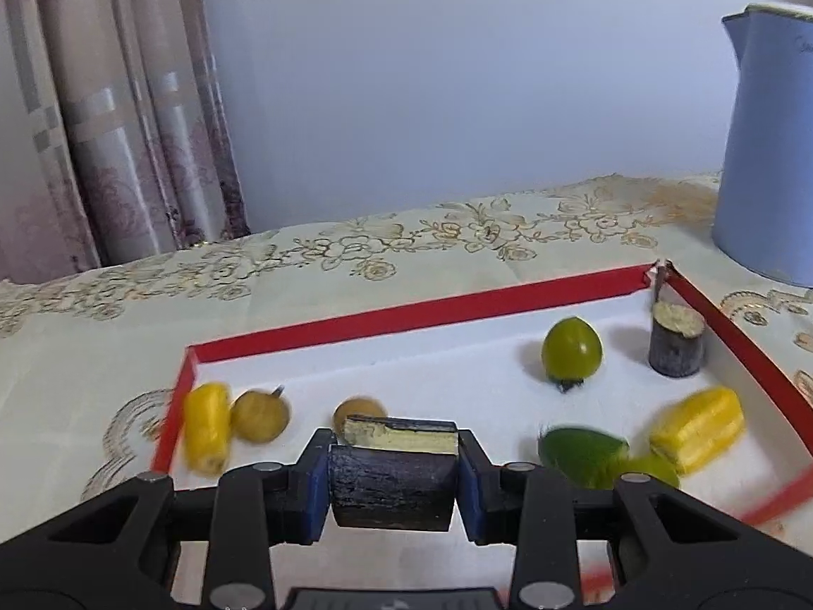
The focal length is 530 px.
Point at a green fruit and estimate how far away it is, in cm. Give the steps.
Position in the image: (572, 347)
Edge pixels: (544, 371), (595, 333)
Size in pixels = √((595 - 544)² + (371 - 333)²) = 64 px
Real size ≈ 3.5 cm
Depth = focal length × real size / size in pixels = 530 × 3.5 / 64 = 29.0 cm
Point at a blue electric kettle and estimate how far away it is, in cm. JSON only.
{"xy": [799, 201], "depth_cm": 32.8}
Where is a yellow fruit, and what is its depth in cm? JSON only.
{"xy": [258, 417], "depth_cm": 26.4}
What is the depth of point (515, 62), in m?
0.953
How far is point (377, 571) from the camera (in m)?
0.203
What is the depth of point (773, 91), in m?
0.311
